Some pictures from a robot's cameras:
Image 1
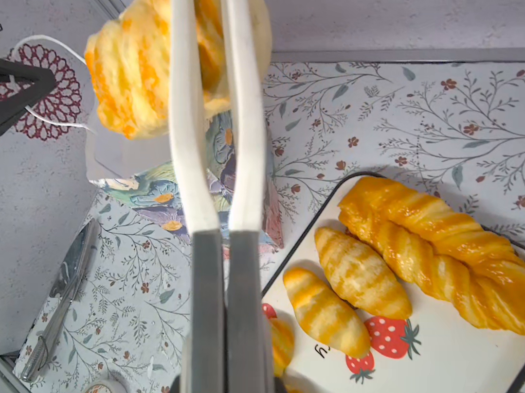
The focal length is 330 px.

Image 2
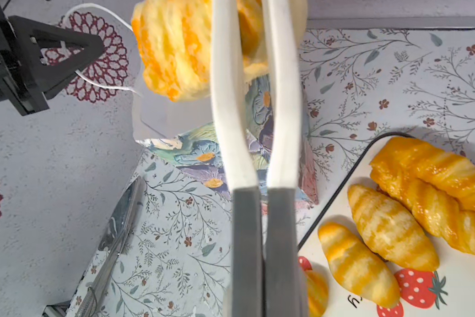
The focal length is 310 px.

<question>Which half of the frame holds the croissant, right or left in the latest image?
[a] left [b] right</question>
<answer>[b] right</answer>
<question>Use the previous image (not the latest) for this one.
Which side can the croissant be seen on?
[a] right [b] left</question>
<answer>[a] right</answer>
